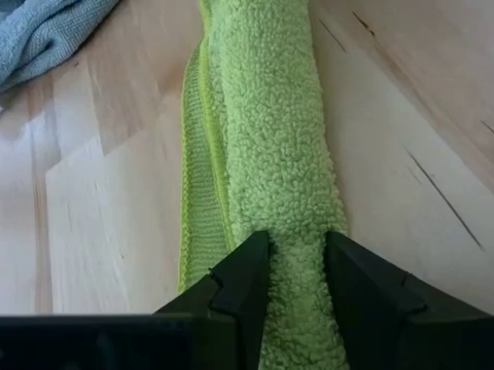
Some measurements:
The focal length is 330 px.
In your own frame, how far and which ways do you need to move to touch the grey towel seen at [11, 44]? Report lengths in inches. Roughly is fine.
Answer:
6 left, 3 up and 4 forward
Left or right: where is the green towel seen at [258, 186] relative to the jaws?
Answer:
left
